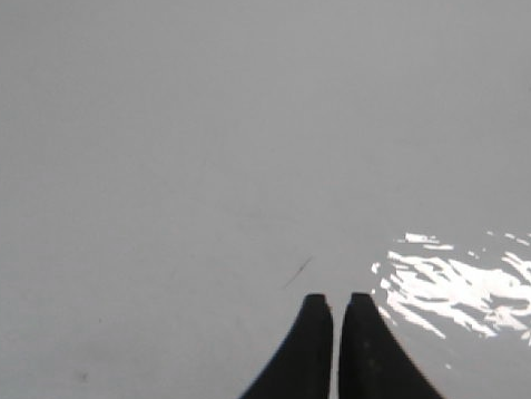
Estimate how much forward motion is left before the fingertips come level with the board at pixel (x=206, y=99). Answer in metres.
0.179
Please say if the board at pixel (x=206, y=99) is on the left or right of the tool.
left
